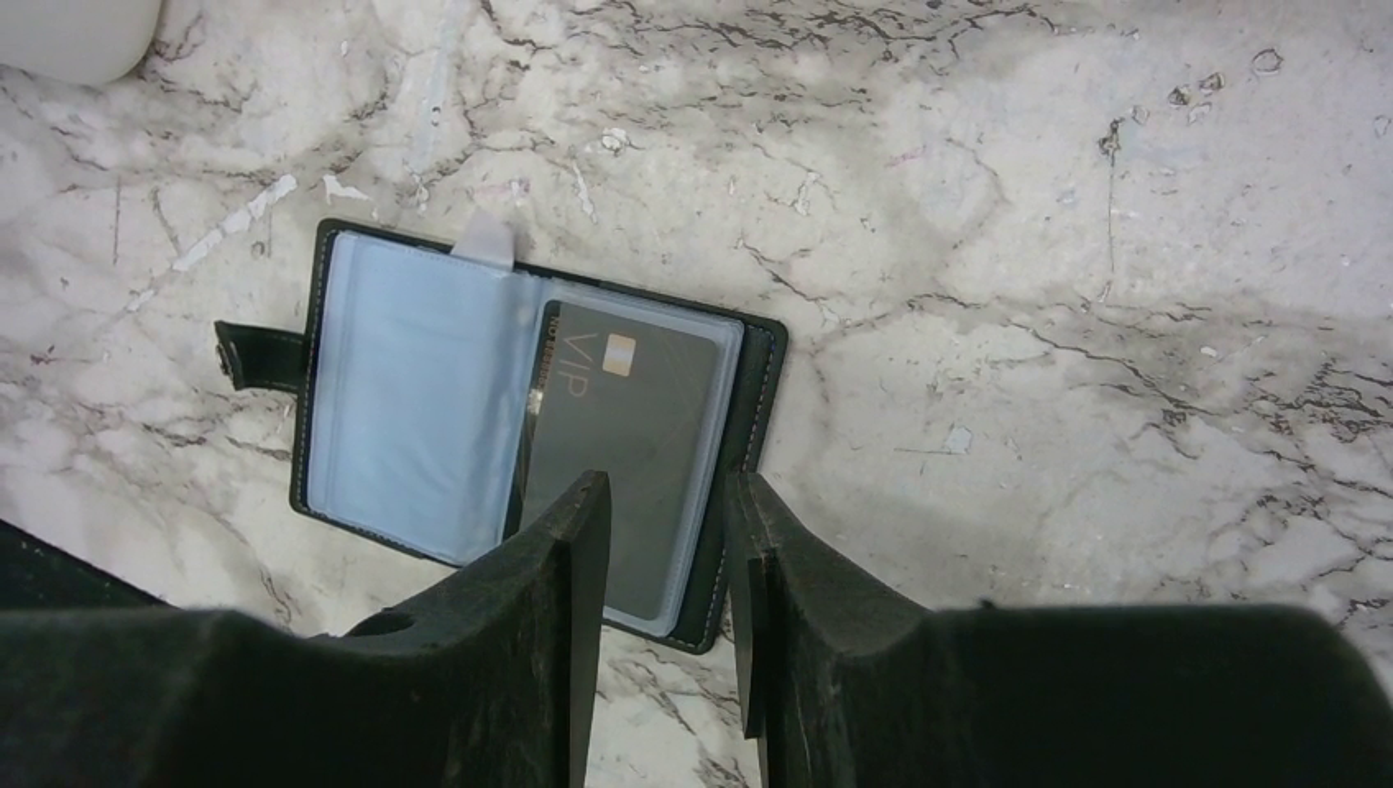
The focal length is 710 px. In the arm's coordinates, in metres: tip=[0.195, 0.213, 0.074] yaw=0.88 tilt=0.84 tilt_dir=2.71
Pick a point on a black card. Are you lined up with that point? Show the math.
Black card: pixel (621, 373)
Spot straight below the gripper: (726, 450)
Error right in the picture ≈ -0.031 m
Error up in the picture ≈ 0.021 m
Picture right, in the arm's axes = (cos(yaw), sin(yaw)) = (cos(0.88), sin(0.88)) = (0.637, 0.771)
Picture up, in the arm's axes = (-sin(yaw), cos(yaw)) = (-0.771, 0.637)
Move = error right × picture right + error up × picture up = -0.031 × (0.637, 0.771) + 0.021 × (-0.771, 0.637) = (-0.036, -0.011) m
Target = tip + move = (0.195, 0.213) + (-0.036, -0.011) = (0.159, 0.202) m
Length of the move = √((-0.036)² + (-0.011)²) = 0.038 m
Lined up (within 0.02 m)? 0.038 ≥ 0.02, so no
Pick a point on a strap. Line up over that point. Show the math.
Strap: pixel (258, 352)
Spot straight below the gripper: (726, 450)
Error right in the picture ≈ -0.148 m
Error up in the picture ≈ 0.028 m
Picture right, in the arm's axes = (cos(yaw), sin(yaw)) = (cos(0.88), sin(0.88)) = (0.637, 0.771)
Picture up, in the arm's axes = (-sin(yaw), cos(yaw)) = (-0.771, 0.637)
Move = error right × picture right + error up × picture up = -0.148 × (0.637, 0.771) + 0.028 × (-0.771, 0.637) = (-0.116, -0.096) m
Target = tip + move = (0.195, 0.213) + (-0.116, -0.096) = (0.079, 0.117) m
Length of the move = √((-0.116)² + (-0.096)²) = 0.151 m
Lined up before the move (within 0.02 m)? 0.151 ≥ 0.02, so no
